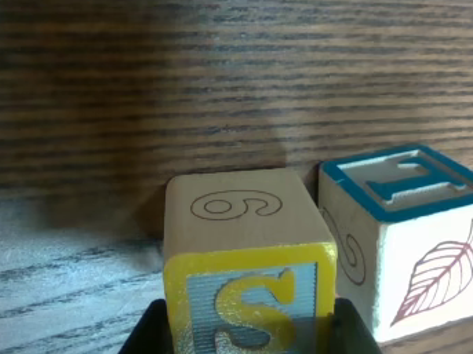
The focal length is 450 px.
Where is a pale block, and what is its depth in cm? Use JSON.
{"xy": [414, 212], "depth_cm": 8.5}
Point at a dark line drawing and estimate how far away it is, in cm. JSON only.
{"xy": [224, 205], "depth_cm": 8.8}
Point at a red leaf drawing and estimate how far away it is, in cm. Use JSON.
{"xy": [441, 277], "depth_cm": 9.2}
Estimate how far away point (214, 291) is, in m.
0.077
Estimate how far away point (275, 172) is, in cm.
10.1
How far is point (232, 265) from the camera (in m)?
0.075
